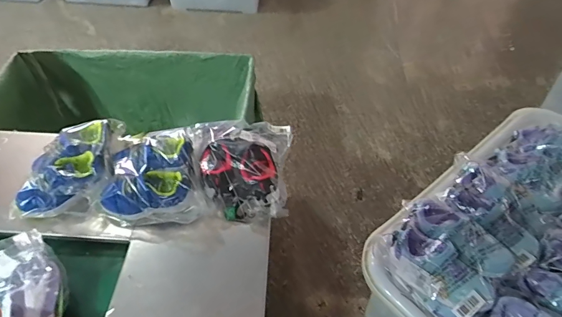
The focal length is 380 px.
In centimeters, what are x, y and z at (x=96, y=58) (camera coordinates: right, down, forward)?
(-57.9, -31.4, 118.8)

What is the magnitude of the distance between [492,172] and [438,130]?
1.365 metres

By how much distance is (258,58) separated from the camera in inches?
88.22

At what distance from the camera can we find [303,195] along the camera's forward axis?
5.438 ft

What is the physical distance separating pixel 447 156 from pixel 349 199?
2.340 ft

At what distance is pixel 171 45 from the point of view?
7.552 ft

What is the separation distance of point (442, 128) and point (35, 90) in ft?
6.405

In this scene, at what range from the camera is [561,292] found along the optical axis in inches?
27.95

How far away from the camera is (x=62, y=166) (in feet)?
2.239

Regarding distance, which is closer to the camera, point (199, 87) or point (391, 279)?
point (391, 279)

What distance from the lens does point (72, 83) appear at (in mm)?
1264

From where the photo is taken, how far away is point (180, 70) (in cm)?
123.0

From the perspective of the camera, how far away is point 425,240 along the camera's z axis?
72.0 cm

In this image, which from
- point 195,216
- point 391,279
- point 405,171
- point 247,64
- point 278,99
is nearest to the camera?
point 195,216

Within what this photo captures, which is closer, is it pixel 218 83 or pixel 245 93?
pixel 245 93

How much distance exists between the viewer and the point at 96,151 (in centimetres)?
70.5

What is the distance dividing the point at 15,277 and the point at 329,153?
4.821 feet

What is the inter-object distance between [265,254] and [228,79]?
73.7 cm

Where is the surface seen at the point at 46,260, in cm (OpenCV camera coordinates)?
(-36.0, 15.6, 57.7)

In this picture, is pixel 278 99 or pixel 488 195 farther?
pixel 278 99

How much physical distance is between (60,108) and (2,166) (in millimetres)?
279

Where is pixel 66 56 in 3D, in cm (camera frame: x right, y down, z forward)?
(-67.4, -32.0, 118.2)

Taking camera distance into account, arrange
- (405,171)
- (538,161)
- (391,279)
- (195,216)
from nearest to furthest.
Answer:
(195,216) < (391,279) < (538,161) < (405,171)
